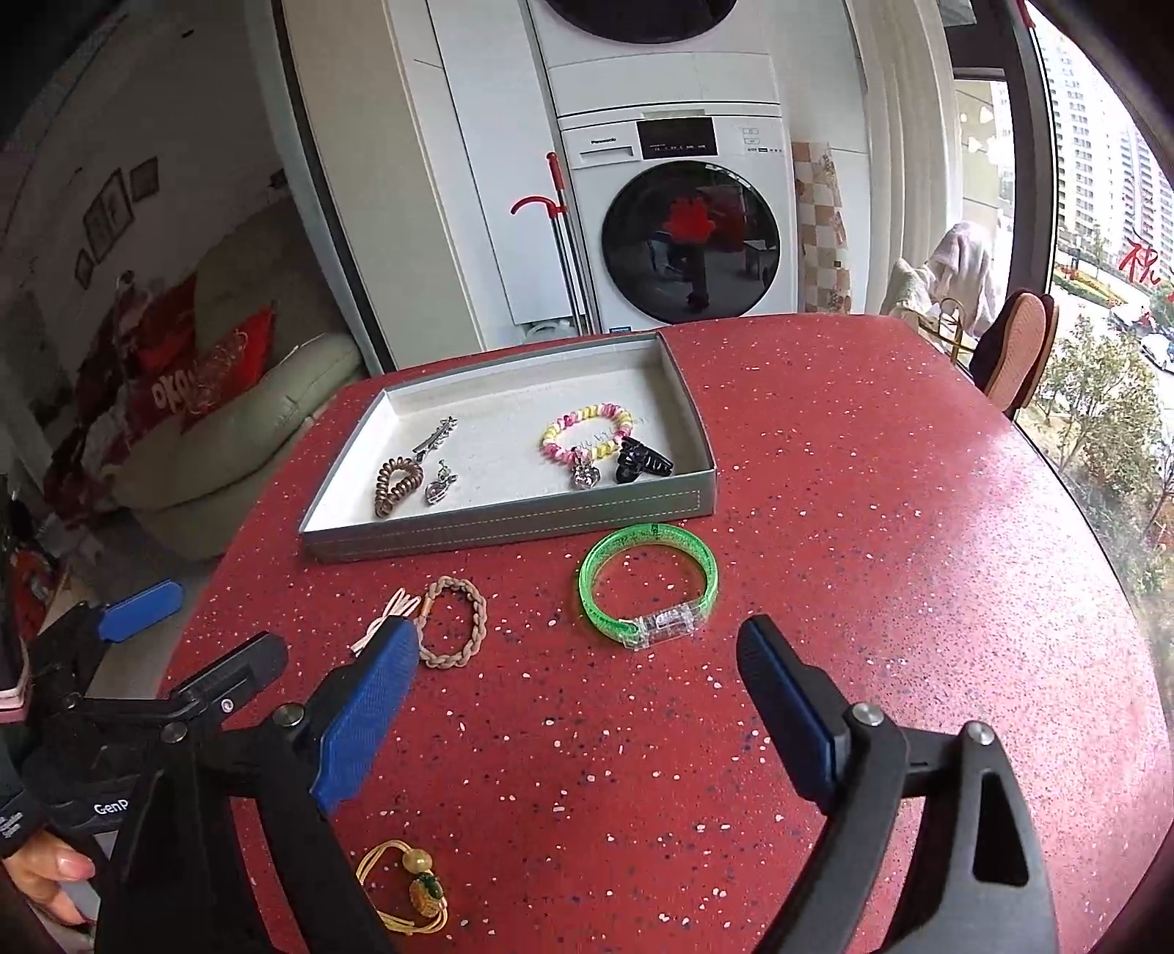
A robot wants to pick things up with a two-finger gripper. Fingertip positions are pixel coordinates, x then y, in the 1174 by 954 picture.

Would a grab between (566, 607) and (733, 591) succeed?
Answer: Yes

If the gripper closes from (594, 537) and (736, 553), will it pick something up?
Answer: No

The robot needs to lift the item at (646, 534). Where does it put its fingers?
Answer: [[566, 596], [731, 573]]

